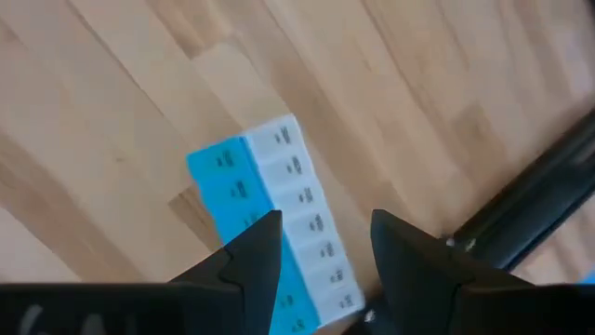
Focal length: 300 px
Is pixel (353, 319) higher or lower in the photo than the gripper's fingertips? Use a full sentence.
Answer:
In the photo, pixel (353, 319) appears lower than the gripper's fingertips.
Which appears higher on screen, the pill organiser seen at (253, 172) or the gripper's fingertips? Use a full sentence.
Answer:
In the picture, the pill organiser seen at (253, 172) appears higher than the gripper's fingertips.
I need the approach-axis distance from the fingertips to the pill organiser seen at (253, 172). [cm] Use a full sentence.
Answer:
The remaining forward travel before the fingers are even with the pill organiser seen at (253, 172) is 12.7 centimetres.
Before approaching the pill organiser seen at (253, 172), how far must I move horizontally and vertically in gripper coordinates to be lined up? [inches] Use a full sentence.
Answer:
The in-plane displacement from the gripper axis to the pill organiser seen at (253, 172) amounts to 1.8 inches to the left and 1.2 inches down.
